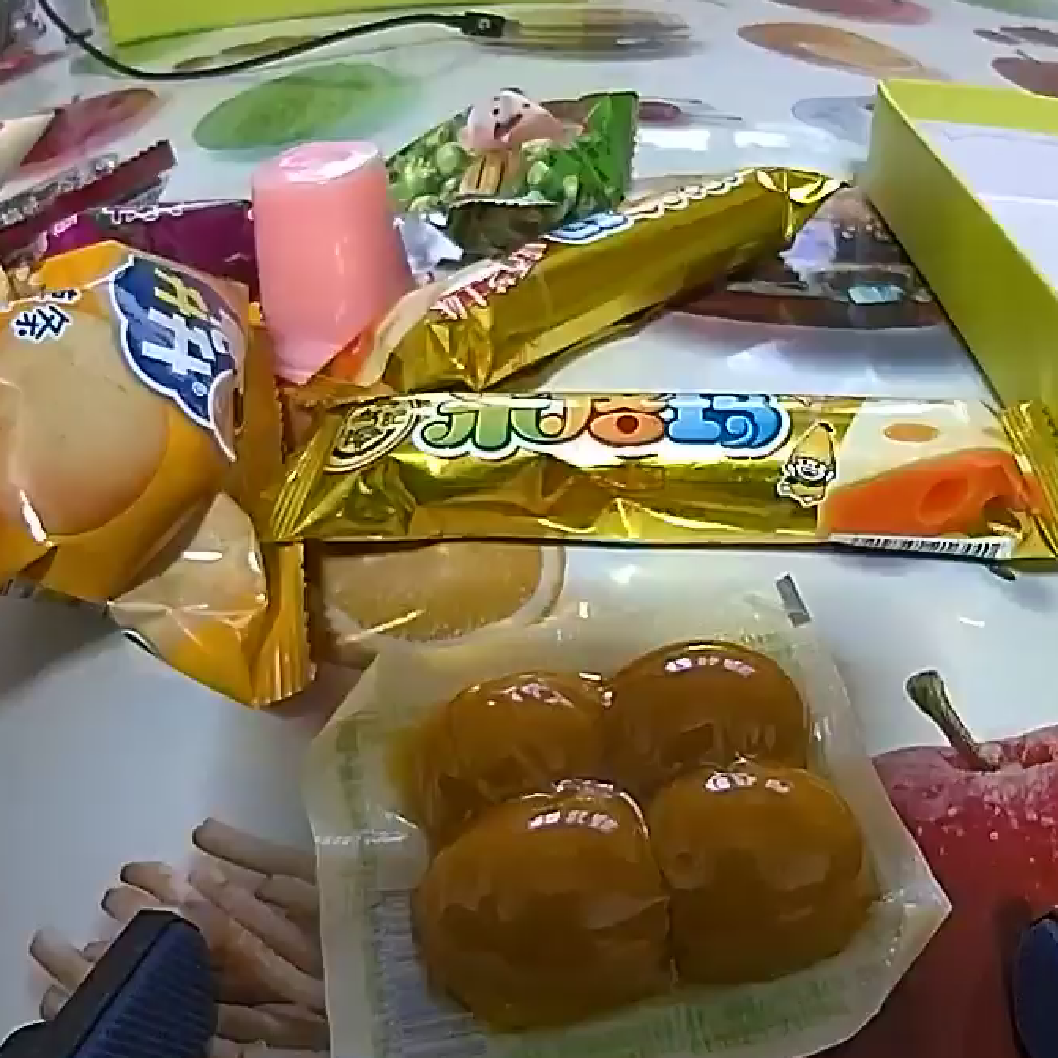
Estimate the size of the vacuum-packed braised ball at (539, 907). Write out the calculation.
Physical size ≈ 2.7 cm
Edges: (511, 799), (570, 1025)
Size in pixels = √((570 - 511)² + (1025 - 799)²) = 234 px
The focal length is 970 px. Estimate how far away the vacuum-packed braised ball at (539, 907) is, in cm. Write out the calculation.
Distance from the camera = focal length · physical size / size in pixels = 970 · 2.7 / 234 = 11.2 cm
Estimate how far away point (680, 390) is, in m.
0.18
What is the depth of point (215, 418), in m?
0.13
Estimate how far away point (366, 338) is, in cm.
16.8
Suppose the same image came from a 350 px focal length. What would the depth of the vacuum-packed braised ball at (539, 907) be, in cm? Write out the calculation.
Distance from the camera = focal length · physical size / size in pixels = 350 · 2.7 / 234 = 4.0 cm
